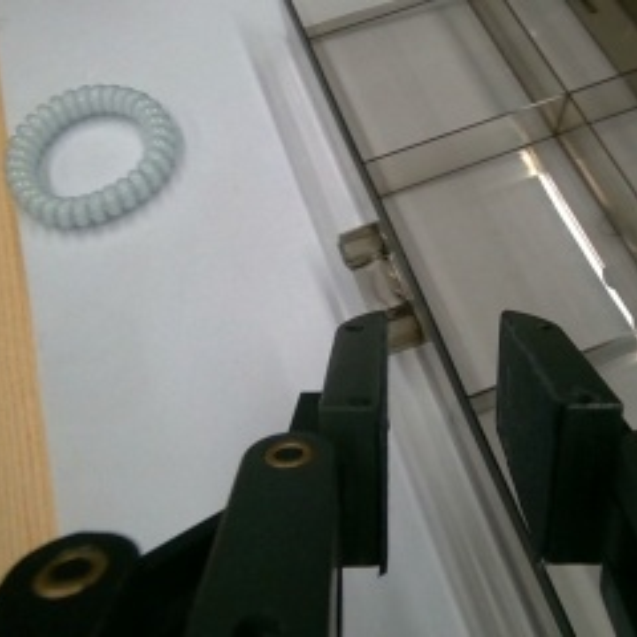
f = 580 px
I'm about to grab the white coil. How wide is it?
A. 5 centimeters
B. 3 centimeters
A
